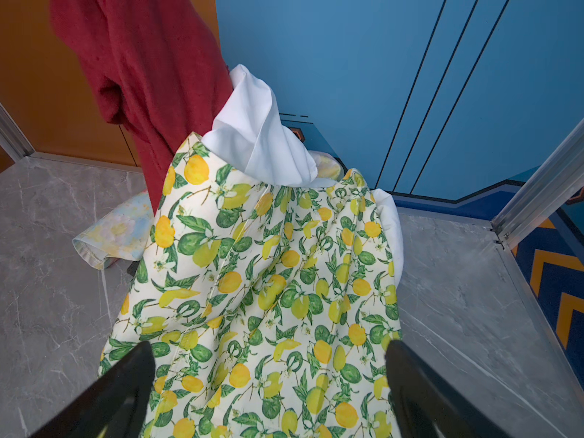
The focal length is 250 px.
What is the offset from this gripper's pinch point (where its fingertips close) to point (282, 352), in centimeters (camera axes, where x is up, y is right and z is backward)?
(-9.0, -0.2, -18.0)

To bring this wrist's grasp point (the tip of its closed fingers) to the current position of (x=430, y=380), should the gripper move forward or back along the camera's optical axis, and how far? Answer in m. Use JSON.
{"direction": "back", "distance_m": 0.020}

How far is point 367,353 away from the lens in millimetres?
309

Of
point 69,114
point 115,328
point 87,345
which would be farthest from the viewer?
point 69,114

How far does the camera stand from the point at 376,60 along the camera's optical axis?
1.290 ft

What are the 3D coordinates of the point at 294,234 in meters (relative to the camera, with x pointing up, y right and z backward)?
(-0.019, 0.001, -0.329)

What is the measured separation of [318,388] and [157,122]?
0.289m

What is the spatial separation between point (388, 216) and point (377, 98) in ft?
0.657

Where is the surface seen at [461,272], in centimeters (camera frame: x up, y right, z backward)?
(-8.4, 28.6, -45.0)

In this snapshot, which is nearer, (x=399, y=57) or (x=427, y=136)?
(x=399, y=57)

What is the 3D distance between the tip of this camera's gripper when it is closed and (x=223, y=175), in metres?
0.118

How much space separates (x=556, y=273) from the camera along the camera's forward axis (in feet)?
1.498

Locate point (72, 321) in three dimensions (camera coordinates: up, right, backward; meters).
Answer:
(-0.144, -0.332, -0.345)

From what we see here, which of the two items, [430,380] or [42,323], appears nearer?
[430,380]

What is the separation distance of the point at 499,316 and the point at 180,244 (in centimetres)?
46.8

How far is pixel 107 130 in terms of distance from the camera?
555mm

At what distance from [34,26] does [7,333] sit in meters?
0.513

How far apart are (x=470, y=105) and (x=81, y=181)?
800 mm

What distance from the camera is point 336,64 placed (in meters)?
0.403

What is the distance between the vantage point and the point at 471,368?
1.153 ft

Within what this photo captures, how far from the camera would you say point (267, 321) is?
281mm

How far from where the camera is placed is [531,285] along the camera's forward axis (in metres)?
0.498

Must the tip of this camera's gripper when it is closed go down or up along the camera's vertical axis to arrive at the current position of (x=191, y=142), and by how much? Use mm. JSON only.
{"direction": "up", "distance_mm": 103}

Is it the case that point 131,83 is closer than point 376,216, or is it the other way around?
point 131,83

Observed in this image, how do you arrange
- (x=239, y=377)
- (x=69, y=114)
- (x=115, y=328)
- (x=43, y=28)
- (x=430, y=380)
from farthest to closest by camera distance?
(x=69, y=114)
(x=43, y=28)
(x=239, y=377)
(x=115, y=328)
(x=430, y=380)

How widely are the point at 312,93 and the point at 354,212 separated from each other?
22.4cm

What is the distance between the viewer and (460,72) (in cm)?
39.1
